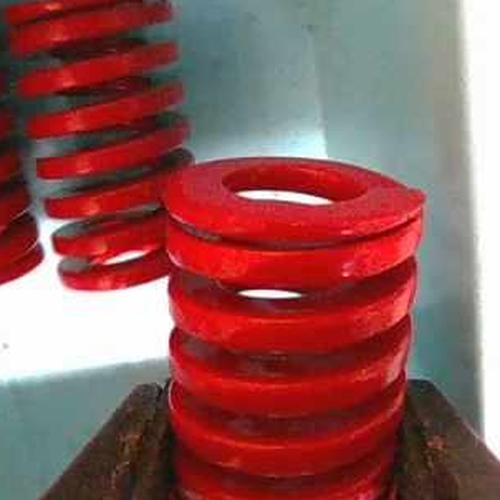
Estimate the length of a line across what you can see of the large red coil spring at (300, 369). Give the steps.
Real size ≈ 2.8 cm
Endpoints: (173, 369), (403, 369)
Size in pixels = 403 - 173 = 230 px
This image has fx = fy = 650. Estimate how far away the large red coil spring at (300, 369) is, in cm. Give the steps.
Distance = focal length · real size / size in pixels = 650 · 2.8 / 230 = 7.9 cm
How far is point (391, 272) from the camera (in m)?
0.081
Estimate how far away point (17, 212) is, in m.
0.122
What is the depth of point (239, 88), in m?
0.140
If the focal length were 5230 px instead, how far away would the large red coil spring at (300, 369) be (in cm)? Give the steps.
Distance = focal length · real size / size in pixels = 5230 · 2.8 / 230 = 63.7 cm
